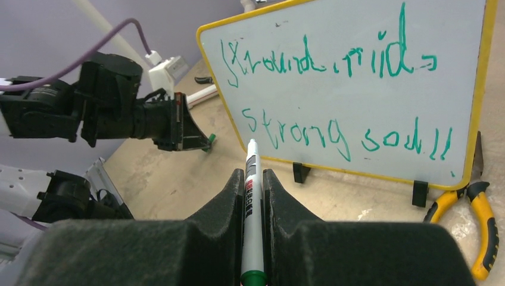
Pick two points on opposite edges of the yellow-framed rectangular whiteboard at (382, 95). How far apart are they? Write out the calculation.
True size ≈ 29.6 cm
Endpoints: (220, 95), (483, 95)
Apparent size = 483 − 220 = 263 px
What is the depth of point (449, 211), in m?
0.27
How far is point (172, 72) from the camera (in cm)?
42.2
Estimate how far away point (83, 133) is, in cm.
36.2
